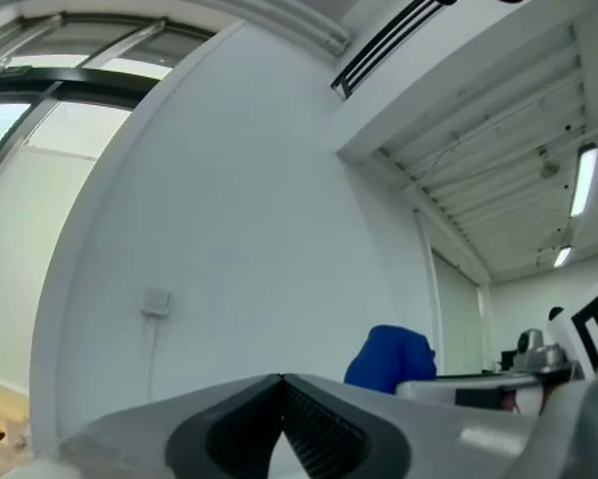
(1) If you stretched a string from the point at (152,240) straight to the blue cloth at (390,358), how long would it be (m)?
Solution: 0.691 m
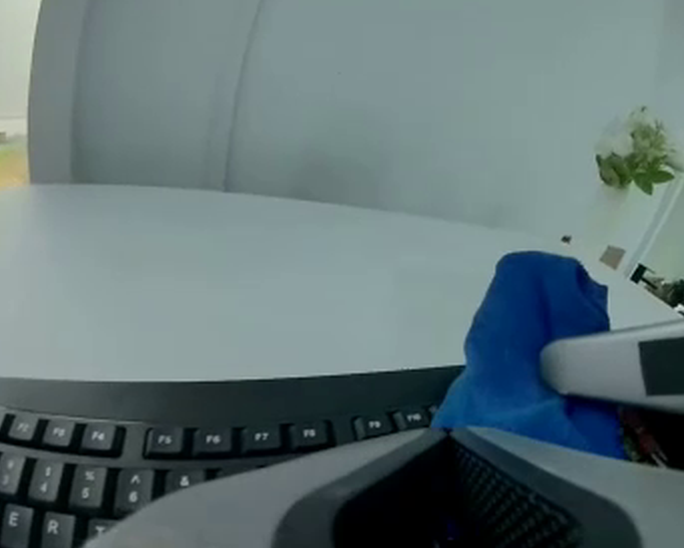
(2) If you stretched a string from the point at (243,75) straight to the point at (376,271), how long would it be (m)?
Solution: 0.426 m
